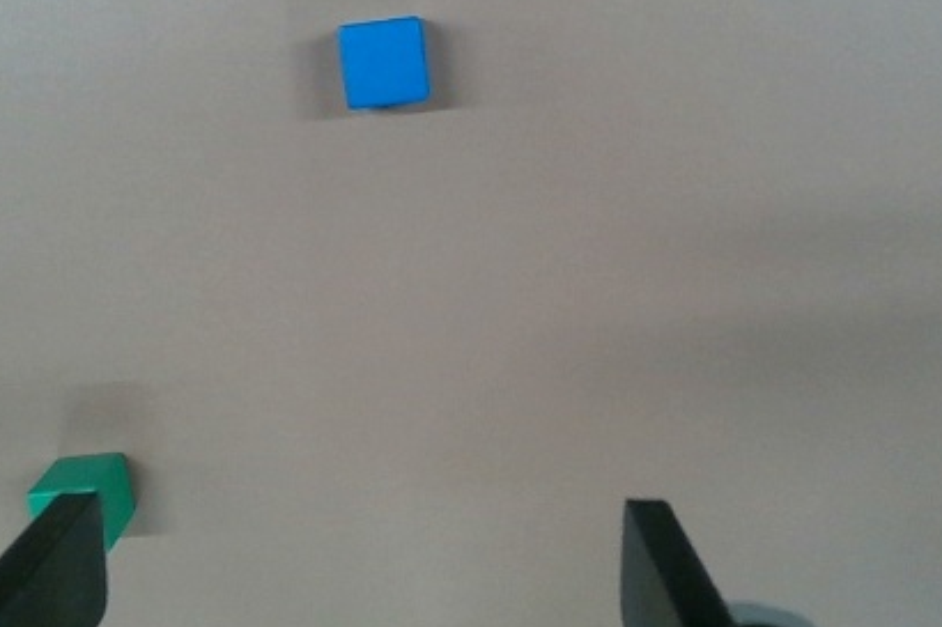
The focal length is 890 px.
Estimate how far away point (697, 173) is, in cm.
58.3
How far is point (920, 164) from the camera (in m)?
0.579
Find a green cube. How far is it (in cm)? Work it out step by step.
Location: (99, 476)
Opposite edges: (48, 471), (132, 509)
Size in pixels = √((132 - 48)² + (509 - 471)²) = 92 px
Physical size ≈ 6.3 cm
Depth = focal length · physical size / size in pixels = 890 · 6.3 / 92 = 60.9 cm
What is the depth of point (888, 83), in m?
0.569
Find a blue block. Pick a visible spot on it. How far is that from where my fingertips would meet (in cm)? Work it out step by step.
Where the fingertips would meet: at (372, 522), depth ≈ 16.4 cm
Blue block: at (382, 56), depth ≈ 52.2 cm
Forward = object depth - fingertip depth = 52.2 - 16.4 = 35.8 cm
Right of the fingertips ≈ -1.8 cm
Down from the fingertips ≈ -14.3 cm
Straight-line distance = √(forward² + right² + down²) = √(35.8² + (-1.8)² + (-14.3)²) = 38.6 cm
